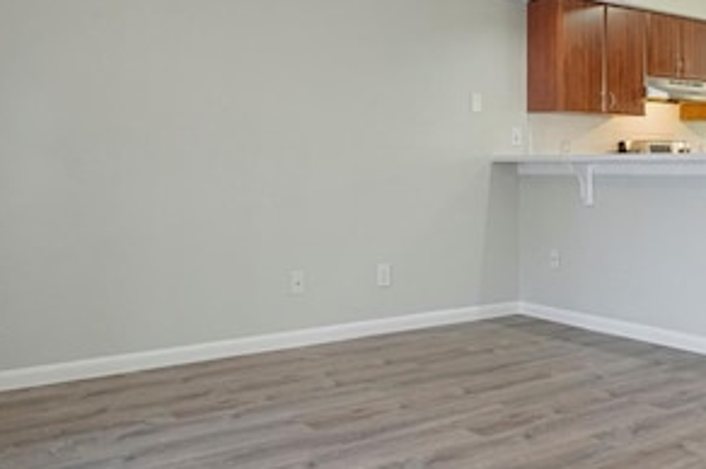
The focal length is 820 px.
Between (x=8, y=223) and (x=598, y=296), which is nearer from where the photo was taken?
(x=8, y=223)

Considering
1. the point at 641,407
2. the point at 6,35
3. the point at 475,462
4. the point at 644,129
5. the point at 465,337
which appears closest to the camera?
the point at 475,462

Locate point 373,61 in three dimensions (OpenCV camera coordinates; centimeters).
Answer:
(15, -110, 528)

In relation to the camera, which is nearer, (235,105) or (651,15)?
(235,105)

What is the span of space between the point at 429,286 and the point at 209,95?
6.18 ft

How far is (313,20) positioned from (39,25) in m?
1.49

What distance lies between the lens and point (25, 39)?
4.32 metres

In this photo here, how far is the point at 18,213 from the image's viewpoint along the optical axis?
4.33 meters

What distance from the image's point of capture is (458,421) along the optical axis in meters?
3.45

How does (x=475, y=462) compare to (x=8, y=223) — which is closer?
(x=475, y=462)

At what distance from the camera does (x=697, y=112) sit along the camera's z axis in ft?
21.3

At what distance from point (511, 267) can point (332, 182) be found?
157cm

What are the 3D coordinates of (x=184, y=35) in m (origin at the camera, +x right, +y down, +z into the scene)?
(-0.88, -1.09, 4.69)

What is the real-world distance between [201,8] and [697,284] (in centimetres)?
320

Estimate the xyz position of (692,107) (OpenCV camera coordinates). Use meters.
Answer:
(2.84, -1.07, 6.50)

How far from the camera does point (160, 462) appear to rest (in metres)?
3.17

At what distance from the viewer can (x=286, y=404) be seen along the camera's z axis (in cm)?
384

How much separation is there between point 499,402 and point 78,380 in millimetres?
2156

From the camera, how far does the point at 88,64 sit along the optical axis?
14.6ft

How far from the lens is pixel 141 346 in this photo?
15.2 feet

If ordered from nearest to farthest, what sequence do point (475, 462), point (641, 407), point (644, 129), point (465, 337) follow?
point (475, 462), point (641, 407), point (465, 337), point (644, 129)

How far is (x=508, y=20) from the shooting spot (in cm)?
578

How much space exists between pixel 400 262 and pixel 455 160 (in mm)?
814
